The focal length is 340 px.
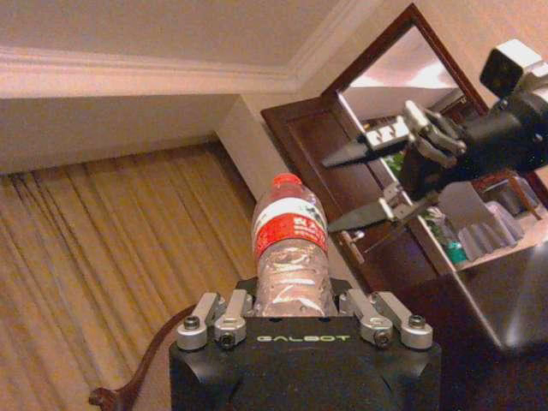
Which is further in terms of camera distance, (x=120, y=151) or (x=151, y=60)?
(x=120, y=151)

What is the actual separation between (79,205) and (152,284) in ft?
2.338

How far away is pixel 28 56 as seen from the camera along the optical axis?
1572 millimetres

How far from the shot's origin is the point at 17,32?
4.845ft

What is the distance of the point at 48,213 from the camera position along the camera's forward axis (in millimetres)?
2077

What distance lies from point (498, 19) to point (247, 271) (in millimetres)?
2346

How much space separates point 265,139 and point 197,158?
88.5 cm

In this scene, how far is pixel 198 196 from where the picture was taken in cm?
283.6

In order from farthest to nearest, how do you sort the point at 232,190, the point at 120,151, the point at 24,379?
the point at 232,190, the point at 120,151, the point at 24,379

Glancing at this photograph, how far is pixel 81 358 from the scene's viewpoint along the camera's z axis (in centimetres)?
182.6

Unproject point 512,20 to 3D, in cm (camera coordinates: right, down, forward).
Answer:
(128.6, -102.7, 181.8)

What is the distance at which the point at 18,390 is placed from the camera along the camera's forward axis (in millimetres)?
1629

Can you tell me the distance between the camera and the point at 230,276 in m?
2.656

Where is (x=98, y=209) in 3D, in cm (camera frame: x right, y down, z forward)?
(-120.6, 0.0, 228.1)

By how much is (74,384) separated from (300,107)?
219.9 centimetres

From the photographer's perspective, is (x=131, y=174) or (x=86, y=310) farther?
(x=131, y=174)

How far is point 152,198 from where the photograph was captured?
2578mm

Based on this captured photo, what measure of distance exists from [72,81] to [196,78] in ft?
2.579

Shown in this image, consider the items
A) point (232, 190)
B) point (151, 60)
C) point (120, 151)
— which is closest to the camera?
point (151, 60)

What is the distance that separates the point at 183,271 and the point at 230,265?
1.310 feet

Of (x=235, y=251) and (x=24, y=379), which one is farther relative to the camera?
(x=235, y=251)

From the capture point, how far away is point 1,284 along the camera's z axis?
5.846 feet

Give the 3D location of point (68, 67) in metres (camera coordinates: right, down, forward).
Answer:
(-1.045, -0.720, 1.691)
